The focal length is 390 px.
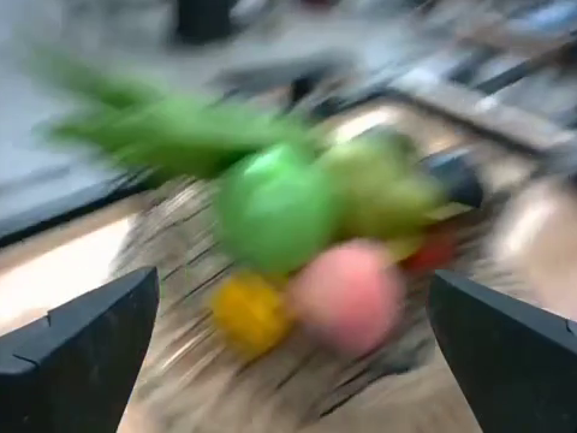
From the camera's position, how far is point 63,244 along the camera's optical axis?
0.335 metres

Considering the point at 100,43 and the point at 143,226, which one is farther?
the point at 100,43

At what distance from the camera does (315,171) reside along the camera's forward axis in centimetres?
27.0

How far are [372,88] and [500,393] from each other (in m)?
0.696

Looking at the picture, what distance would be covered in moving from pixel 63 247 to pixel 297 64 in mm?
3159

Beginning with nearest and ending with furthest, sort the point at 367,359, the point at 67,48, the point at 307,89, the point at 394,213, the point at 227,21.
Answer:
the point at 394,213, the point at 367,359, the point at 307,89, the point at 67,48, the point at 227,21

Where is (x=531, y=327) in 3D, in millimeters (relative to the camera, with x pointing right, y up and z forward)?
(44, -20, 73)

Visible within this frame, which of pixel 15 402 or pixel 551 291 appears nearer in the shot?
pixel 15 402

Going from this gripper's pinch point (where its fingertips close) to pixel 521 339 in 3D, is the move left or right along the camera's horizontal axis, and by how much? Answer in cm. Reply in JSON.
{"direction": "right", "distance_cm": 4.0}

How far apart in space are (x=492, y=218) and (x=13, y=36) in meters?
3.548

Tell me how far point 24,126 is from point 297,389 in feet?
7.223

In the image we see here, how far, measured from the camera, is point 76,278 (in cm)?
31.1

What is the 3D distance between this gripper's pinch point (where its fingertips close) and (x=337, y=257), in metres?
0.136

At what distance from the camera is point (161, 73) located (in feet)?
8.709

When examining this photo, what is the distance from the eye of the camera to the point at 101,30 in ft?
10.276

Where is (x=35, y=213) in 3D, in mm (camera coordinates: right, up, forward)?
(-233, 3, 343)

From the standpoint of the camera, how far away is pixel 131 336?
8.5 cm

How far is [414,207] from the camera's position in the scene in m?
0.264

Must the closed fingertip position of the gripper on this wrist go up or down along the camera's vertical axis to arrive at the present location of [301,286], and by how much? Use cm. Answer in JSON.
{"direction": "down", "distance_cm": 2.4}

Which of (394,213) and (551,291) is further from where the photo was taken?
(551,291)

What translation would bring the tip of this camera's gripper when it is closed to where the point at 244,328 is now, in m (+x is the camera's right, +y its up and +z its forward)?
(-0.033, -0.055, 0.147)

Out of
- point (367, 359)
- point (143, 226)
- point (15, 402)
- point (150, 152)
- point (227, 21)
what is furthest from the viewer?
point (227, 21)

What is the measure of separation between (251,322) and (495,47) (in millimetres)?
1589

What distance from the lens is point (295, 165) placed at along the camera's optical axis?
10.21 inches

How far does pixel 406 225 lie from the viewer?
0.269 m

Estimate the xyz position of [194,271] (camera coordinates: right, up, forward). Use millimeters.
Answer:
(-83, -48, 337)

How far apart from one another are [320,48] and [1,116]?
103.80 inches
